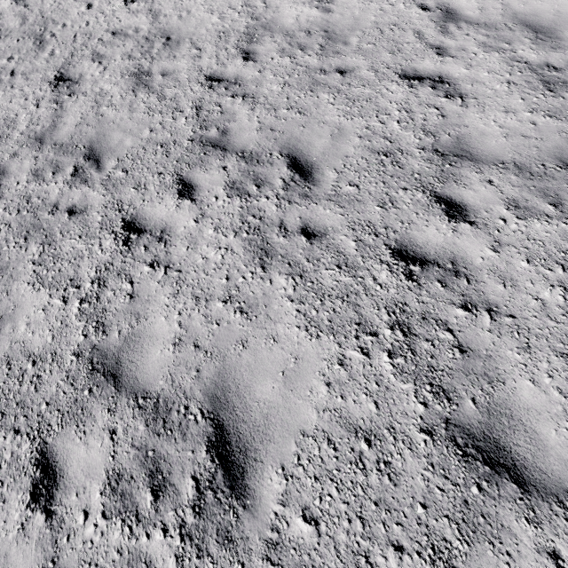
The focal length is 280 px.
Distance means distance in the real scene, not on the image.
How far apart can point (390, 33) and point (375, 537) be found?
8741mm

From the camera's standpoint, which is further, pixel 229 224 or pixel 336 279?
pixel 229 224

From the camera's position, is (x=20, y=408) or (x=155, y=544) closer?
(x=155, y=544)

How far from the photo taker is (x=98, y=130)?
19.7ft

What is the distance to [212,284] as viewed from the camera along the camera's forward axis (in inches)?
151

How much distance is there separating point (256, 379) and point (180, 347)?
103 cm

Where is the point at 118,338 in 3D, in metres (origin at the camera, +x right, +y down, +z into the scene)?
(-2.11, 0.70, 3.63)

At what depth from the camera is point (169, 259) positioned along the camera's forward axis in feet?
13.5

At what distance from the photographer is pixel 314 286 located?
3.63m

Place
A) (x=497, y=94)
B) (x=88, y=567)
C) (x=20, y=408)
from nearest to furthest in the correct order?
(x=88, y=567) → (x=20, y=408) → (x=497, y=94)

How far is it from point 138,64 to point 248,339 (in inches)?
305

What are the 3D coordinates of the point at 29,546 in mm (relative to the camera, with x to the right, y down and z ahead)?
(-2420, 2496, 2703)

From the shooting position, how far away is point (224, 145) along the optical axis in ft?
17.2

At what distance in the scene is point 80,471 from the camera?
2.96 meters

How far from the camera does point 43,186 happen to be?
17.4 ft

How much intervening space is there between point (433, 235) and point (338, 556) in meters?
3.60

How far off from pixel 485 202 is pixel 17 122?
9624 mm

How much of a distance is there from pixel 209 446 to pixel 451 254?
3.62 m

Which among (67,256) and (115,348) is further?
(67,256)

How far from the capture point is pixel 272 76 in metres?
6.08

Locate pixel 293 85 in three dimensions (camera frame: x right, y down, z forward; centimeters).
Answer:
(19, -409, 585)

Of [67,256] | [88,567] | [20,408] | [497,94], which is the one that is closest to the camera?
[88,567]

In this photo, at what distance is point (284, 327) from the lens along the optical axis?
3414 millimetres
